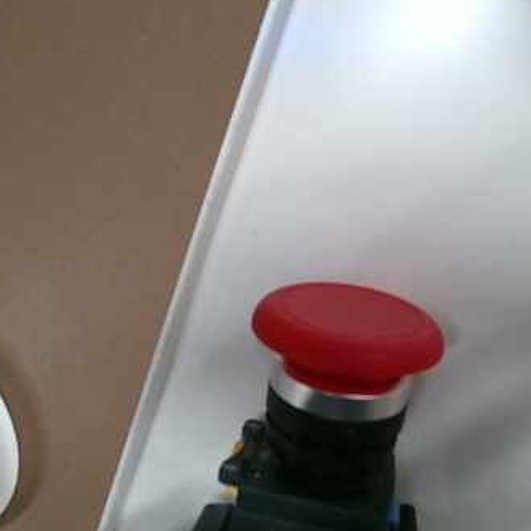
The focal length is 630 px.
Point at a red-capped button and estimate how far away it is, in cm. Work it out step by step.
Location: (342, 337)
Edge pixels: (257, 333), (443, 344)
Apparent size = √((443 - 257)² + (344 - 333)²) = 186 px
Physical size ≈ 5.4 cm
Distance from the camera = focal length × physical size / apparent size = 630 × 5.4 / 186 = 18.3 cm
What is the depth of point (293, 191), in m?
0.247
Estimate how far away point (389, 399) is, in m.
0.171
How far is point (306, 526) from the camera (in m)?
0.153
